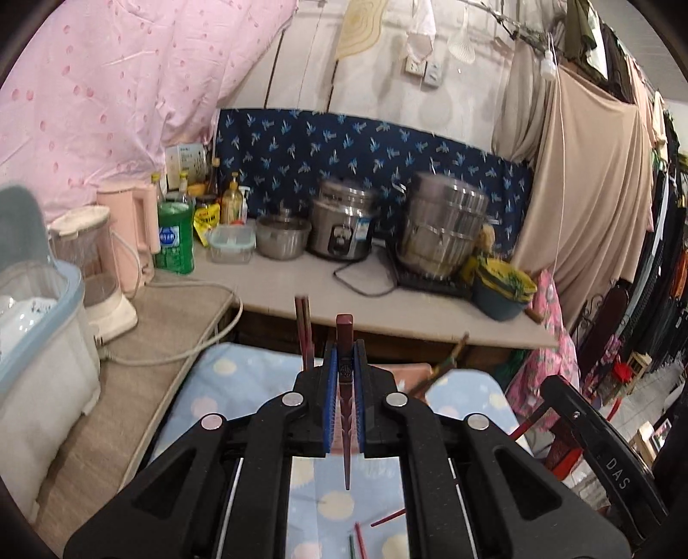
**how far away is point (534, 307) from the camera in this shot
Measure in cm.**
92.2

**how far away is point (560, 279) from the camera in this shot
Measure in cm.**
104.4

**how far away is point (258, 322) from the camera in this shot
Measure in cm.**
73.6

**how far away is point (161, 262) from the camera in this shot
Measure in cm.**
57.8

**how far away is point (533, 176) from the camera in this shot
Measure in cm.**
95.4

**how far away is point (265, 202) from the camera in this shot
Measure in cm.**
112.8

